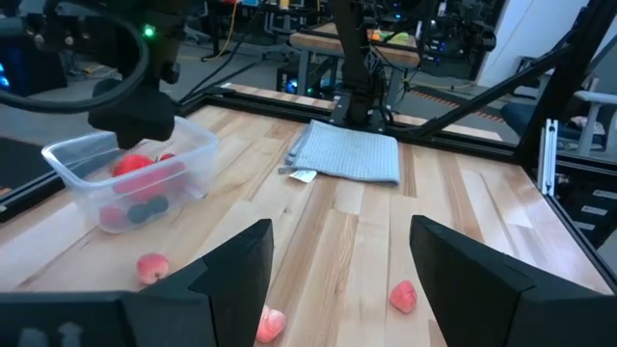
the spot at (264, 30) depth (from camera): 447.8 cm
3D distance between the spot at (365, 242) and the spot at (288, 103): 47.5 cm
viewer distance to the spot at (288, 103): 77.8 cm
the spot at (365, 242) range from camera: 40.8 cm
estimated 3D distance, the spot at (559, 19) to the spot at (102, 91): 560.1 cm
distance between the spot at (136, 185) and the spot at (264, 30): 467.4 cm
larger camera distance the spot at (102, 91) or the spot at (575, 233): the spot at (575, 233)
